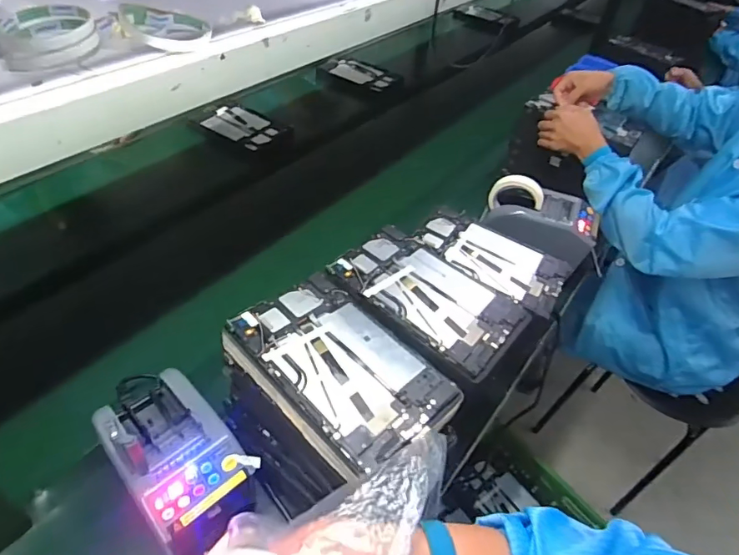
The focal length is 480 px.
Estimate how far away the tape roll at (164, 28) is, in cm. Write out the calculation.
Edges: (116, 20), (210, 40)
True span ~ 10.1 cm
Span in pixels = sqrt((210 - 116)**2 + (40 - 20)**2) = 96 px
Distance from the camera = focal length * true span / span in pixels = 480 * 10.1 / 96 = 50.5 cm
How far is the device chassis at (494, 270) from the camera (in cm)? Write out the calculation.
Edges: (431, 218), (562, 291)
True span ~ 24.2 cm
Span in pixels = sqrt((562 - 431)**2 + (291 - 218)**2) = 150 px
Distance from the camera = focal length * true span / span in pixels = 480 * 24.2 / 150 = 77.4 cm
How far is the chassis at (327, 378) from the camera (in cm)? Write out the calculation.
Edges: (265, 302), (407, 443)
True span ~ 22.6 cm
Span in pixels = sqrt((407 - 265)**2 + (443 - 302)**2) = 200 px
Distance from the camera = focal length * true span / span in pixels = 480 * 22.6 / 200 = 54.2 cm
